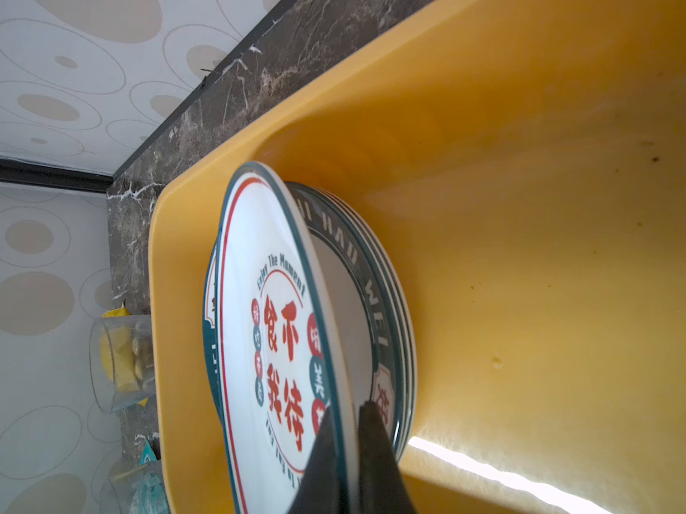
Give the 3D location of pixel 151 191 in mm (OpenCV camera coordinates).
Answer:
(-276, -90, 428)

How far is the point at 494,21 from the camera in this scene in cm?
8.3

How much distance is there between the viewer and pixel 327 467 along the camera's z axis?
0.221ft

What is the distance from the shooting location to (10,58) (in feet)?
1.056

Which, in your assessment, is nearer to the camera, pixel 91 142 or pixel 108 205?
pixel 91 142

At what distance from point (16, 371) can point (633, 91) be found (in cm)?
81.0

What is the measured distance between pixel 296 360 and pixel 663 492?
0.152 metres

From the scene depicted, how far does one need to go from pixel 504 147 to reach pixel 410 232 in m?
0.061

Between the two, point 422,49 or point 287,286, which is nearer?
point 422,49

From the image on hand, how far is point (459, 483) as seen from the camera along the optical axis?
0.504 feet

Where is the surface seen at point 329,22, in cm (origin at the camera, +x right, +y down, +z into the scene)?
(-0.9, -16.1, 21.0)

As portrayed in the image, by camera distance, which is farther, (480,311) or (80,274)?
(80,274)

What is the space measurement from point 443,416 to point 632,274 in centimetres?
10.8

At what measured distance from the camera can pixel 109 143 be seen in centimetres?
49.3

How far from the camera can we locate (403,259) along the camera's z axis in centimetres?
17.1

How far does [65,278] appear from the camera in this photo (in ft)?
1.859

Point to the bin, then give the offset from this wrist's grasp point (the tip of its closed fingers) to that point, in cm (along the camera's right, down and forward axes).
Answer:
(565, 267), offset (9.5, -4.6, 2.8)

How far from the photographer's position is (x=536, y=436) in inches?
5.16

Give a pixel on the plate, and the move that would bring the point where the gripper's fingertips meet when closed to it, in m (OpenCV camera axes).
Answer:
(270, 312), offset (-0.043, -0.020, 0.071)
